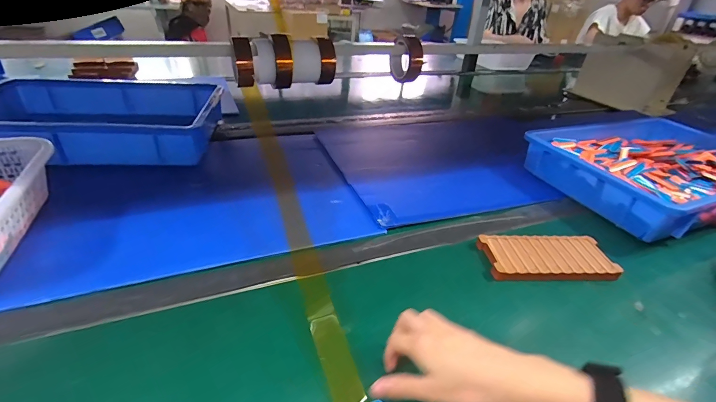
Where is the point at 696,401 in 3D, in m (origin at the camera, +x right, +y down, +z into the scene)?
(0.354, 0.211, 0.367)

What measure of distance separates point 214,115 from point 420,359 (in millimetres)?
713

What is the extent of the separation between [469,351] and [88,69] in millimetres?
1277

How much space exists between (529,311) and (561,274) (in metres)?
0.07

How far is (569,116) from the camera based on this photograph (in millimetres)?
1143

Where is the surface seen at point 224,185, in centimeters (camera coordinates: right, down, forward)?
(-22.0, -2.5, 57.8)

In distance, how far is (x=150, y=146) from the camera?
1.952 ft

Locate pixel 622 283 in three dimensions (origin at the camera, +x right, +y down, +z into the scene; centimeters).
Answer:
(34.6, 10.8, 45.8)

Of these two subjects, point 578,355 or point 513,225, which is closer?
point 578,355

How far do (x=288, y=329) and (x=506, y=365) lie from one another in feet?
0.69

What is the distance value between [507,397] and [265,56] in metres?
0.64

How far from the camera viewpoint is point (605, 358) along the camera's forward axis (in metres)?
0.41

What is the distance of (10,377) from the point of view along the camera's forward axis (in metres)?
0.30

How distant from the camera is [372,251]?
0.48 metres

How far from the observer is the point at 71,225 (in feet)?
1.57

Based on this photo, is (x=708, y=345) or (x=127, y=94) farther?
(x=127, y=94)

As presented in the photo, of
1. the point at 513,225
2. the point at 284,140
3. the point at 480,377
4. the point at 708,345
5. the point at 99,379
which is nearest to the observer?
the point at 480,377

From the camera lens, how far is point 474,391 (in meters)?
0.25

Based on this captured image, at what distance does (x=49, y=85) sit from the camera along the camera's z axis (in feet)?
2.50

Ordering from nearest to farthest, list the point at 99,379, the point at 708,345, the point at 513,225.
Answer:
1. the point at 99,379
2. the point at 708,345
3. the point at 513,225

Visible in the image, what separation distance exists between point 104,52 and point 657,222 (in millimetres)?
934

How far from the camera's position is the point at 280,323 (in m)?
0.37

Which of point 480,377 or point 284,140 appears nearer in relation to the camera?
point 480,377
